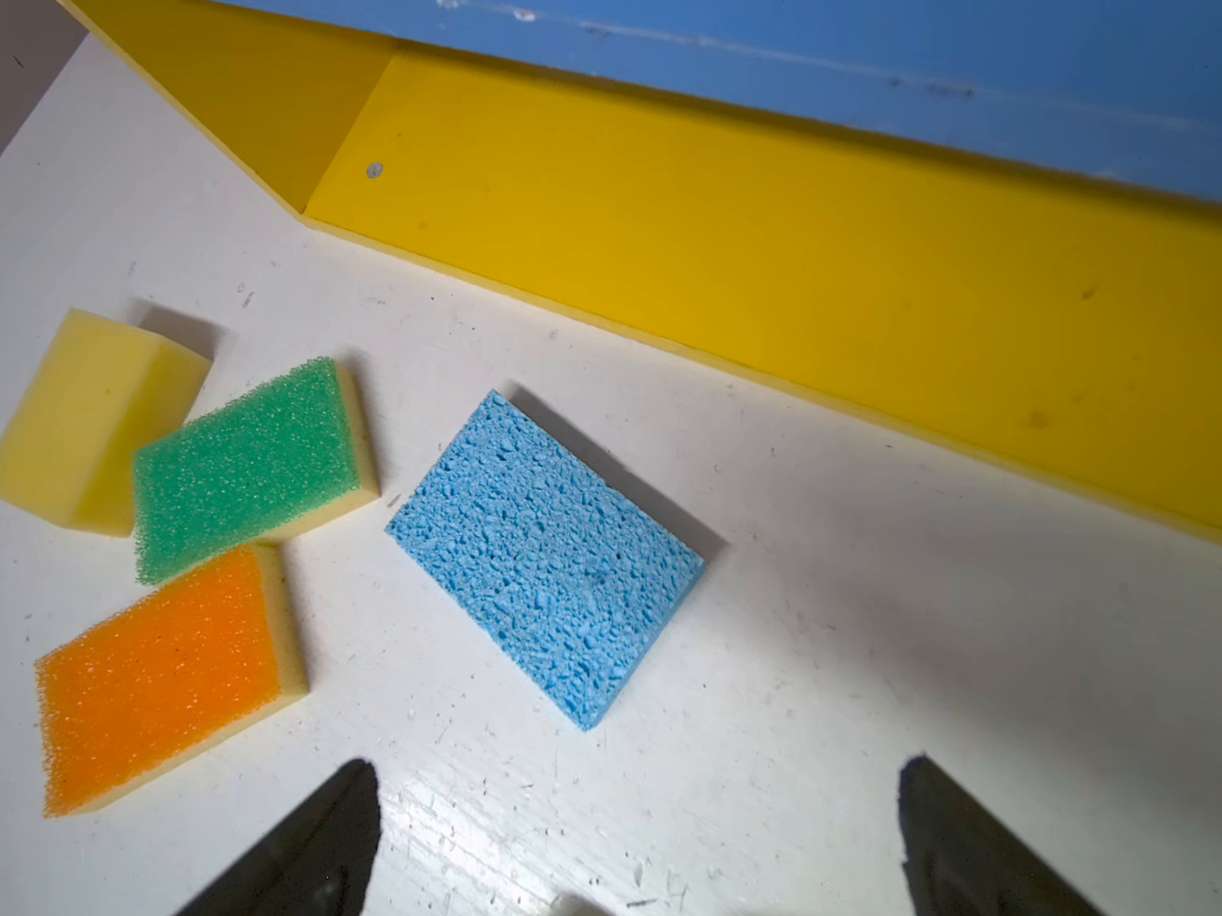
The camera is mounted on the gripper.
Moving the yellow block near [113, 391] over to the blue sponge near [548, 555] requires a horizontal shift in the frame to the right.
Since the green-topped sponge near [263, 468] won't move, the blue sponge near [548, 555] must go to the left in the image to meet it.
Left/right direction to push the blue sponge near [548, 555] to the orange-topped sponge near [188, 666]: left.
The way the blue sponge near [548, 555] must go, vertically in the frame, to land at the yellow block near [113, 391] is up.
